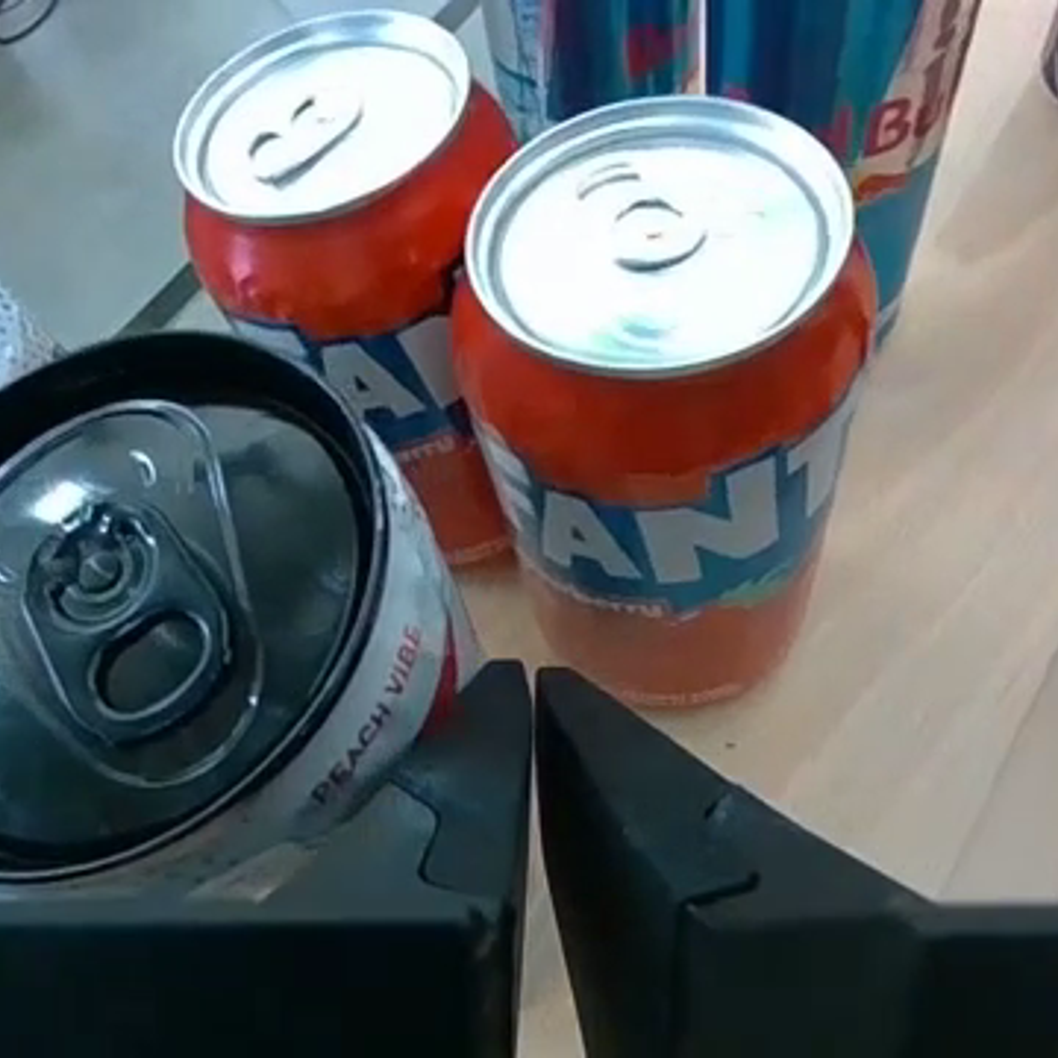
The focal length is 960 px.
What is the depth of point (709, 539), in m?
0.147
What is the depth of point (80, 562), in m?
0.099
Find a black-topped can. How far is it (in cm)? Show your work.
Location: (151, 642)
Endpoints: (6, 391), (241, 862)
Size in pixels = √((241 - 6)² + (862 - 391)²) = 526 px
True size ≈ 5.6 cm
Depth = focal length × true size / size in pixels = 960 × 5.6 / 526 = 10.2 cm
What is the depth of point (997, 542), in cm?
22.6
